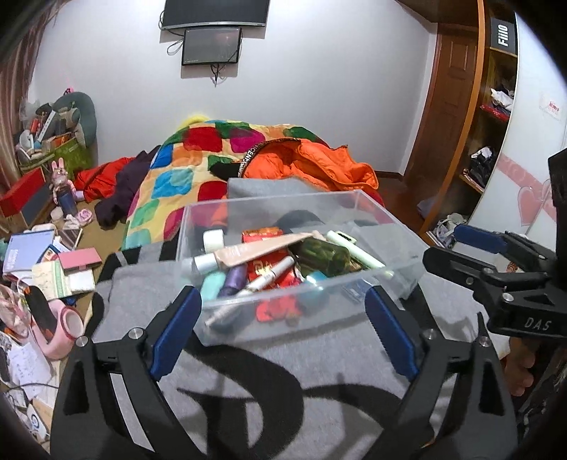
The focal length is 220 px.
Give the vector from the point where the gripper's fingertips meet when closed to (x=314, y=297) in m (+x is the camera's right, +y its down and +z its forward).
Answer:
(0.025, 0.021, 0.039)

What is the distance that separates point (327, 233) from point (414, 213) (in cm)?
180.9

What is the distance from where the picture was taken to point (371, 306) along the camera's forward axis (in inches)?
4.00

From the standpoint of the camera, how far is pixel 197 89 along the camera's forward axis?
1277mm

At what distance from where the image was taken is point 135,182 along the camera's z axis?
70.4 cm

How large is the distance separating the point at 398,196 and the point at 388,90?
1.089 m

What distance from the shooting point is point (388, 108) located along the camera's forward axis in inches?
69.42

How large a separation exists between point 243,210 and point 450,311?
32.2cm

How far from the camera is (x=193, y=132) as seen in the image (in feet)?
2.395

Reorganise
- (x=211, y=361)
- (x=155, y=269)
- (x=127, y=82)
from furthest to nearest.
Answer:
1. (x=127, y=82)
2. (x=155, y=269)
3. (x=211, y=361)

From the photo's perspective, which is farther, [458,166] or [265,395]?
[458,166]

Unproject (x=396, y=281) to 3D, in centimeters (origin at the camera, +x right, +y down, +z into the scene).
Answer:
(11.3, 5.3, 19.4)

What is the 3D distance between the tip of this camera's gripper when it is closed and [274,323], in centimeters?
6.9

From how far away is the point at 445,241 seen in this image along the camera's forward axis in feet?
4.077

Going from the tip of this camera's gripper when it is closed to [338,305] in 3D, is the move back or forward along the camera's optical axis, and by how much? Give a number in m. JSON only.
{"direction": "forward", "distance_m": 0.059}

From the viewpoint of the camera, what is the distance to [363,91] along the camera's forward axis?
5.239 feet

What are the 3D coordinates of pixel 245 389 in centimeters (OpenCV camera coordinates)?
(-3.3, 13.7, 14.6)

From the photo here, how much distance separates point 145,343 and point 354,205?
0.320m

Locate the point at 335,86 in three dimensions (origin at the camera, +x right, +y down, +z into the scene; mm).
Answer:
(442, -1206, 1530)

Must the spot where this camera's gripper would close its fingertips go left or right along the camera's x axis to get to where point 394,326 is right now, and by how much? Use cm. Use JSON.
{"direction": "right", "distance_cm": 4.6}

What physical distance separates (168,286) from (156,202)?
0.383m

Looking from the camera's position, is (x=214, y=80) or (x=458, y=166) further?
(x=214, y=80)

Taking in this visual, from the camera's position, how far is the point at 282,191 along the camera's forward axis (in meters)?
0.441

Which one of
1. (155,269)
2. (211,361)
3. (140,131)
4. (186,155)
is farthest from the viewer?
(140,131)

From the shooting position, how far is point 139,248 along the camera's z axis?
0.276 metres

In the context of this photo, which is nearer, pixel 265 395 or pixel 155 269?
pixel 265 395

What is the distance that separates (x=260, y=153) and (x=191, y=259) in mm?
450
